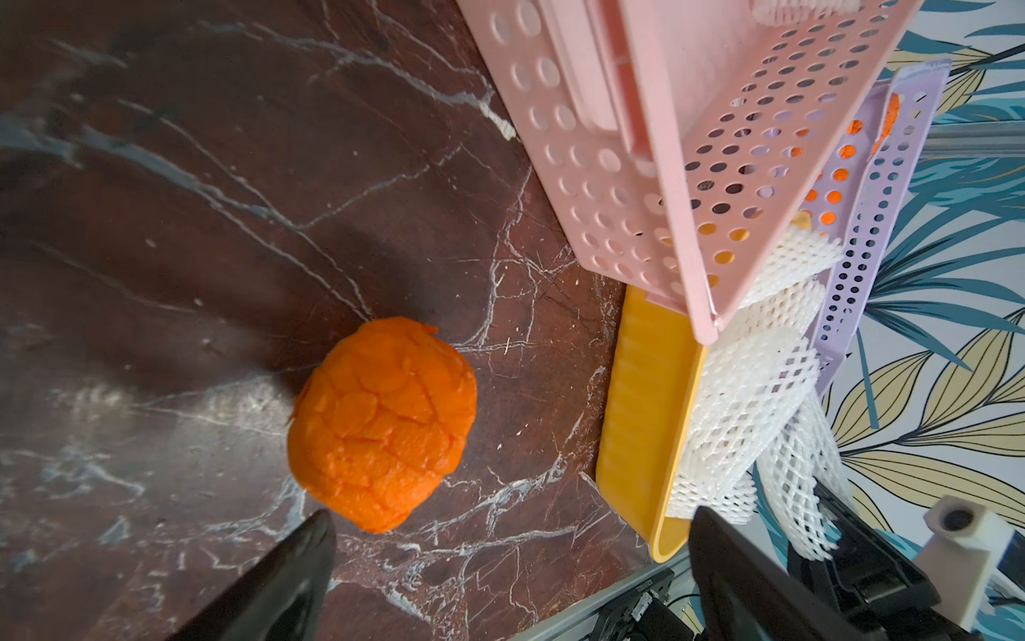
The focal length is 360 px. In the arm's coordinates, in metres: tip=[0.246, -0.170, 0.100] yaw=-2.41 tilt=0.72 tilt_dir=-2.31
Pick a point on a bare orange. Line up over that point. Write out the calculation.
Bare orange: pixel (383, 423)
Where the gripper would land: (455, 463)
Gap right in the picture ≈ -0.017 m
Gap up in the picture ≈ 0.020 m
Picture right, in the arm's axes = (cos(yaw), sin(yaw)) = (cos(-2.41), sin(-2.41)) = (-0.744, -0.668)
Picture up, in the arm's axes = (-sin(yaw), cos(yaw)) = (0.668, -0.744)
Move = gap right × picture right + gap up × picture up = -0.017 × (-0.744, -0.668) + 0.020 × (0.668, -0.744) = (0.026, -0.004) m
Target = tip + move = (0.246, -0.170) + (0.026, -0.004) = (0.272, -0.174) m
Length of the move = √(0.026² + (-0.004)²) = 0.026 m
Lined up already (within 0.02 m)? 0.026 ≥ 0.02, so no
